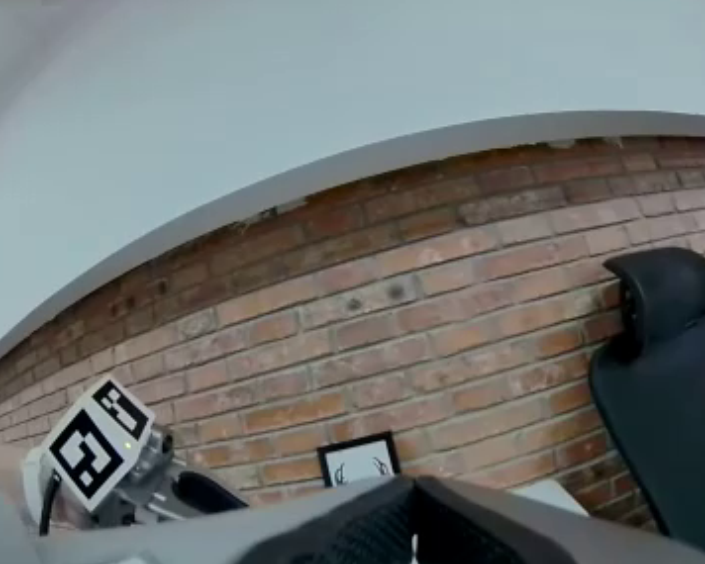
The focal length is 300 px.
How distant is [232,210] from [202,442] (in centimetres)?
50.4

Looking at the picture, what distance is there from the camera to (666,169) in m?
0.482

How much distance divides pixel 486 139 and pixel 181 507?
0.678 meters

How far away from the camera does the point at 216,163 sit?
0.549 meters

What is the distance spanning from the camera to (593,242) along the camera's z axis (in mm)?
500

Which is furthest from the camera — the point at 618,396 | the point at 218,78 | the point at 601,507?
the point at 218,78

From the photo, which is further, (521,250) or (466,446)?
(521,250)

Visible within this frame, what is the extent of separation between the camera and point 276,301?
2.054 feet

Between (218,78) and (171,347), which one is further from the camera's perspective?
(171,347)

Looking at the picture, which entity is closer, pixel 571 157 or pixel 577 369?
pixel 577 369

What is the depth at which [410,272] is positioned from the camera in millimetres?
575

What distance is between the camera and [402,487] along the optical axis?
0.086 metres

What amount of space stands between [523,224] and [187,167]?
0.675 m

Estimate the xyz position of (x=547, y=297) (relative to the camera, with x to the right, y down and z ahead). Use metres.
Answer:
(0.379, 0.022, 0.504)

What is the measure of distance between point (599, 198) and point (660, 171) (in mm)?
234

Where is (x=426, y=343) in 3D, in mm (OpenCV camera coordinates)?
(138, 115, 541)

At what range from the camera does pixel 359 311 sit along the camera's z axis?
582 millimetres

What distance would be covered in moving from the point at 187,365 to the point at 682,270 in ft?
3.403

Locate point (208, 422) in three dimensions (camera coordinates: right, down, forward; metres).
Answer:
(-0.333, 0.301, 0.614)

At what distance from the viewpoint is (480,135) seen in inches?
19.49

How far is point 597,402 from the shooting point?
29.5 centimetres

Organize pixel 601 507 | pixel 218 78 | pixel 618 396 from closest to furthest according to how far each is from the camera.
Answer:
pixel 618 396 → pixel 601 507 → pixel 218 78

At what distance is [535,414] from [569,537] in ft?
1.799
